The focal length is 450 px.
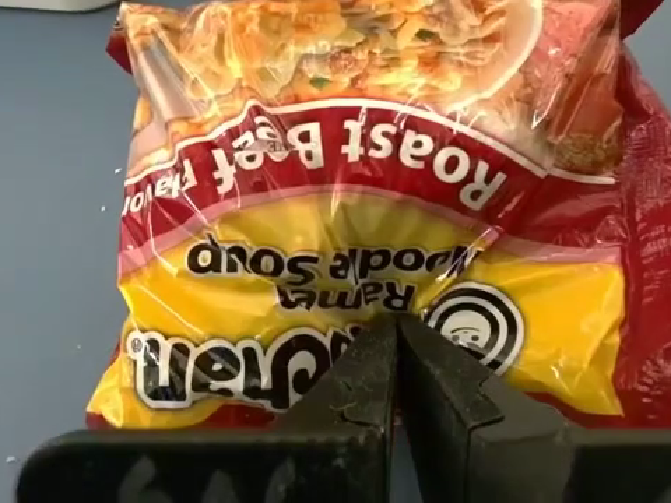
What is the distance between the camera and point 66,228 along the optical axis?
0.143m

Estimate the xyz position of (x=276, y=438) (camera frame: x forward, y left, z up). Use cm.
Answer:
(3.5, 0.5, -1.5)

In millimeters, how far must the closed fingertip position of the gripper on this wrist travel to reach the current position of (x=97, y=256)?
92

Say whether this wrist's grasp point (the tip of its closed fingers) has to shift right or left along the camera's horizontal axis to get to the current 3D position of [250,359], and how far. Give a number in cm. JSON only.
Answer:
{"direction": "left", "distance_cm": 3.2}

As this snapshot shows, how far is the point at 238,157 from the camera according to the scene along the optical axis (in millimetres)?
98

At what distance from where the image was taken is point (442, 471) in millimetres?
69

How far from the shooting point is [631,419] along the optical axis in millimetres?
94

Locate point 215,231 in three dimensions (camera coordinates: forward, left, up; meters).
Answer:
(0.097, 0.025, 0.004)

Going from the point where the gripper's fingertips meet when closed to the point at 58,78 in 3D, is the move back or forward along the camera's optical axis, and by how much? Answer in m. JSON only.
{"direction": "forward", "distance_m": 0.079}

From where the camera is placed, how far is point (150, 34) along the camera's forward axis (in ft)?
0.351

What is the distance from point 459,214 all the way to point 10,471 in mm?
116

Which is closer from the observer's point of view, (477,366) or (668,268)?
(477,366)

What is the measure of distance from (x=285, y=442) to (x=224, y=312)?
0.207 feet

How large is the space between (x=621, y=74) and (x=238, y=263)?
0.098 metres

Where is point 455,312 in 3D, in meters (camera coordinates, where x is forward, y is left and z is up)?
(0.096, -0.026, -0.013)

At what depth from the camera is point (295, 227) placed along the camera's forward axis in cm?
9.5

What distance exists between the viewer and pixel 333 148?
0.314 feet

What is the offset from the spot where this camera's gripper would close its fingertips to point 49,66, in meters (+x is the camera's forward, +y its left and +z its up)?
(0.084, 0.134, 0.097)

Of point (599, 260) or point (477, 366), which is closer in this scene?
point (477, 366)

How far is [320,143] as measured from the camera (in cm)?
9.6

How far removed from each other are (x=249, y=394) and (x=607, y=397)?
7.5cm

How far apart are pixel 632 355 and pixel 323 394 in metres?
0.074

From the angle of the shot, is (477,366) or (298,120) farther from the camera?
(298,120)

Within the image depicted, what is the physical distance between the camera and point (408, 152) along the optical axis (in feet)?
0.310

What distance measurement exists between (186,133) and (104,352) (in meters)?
0.062
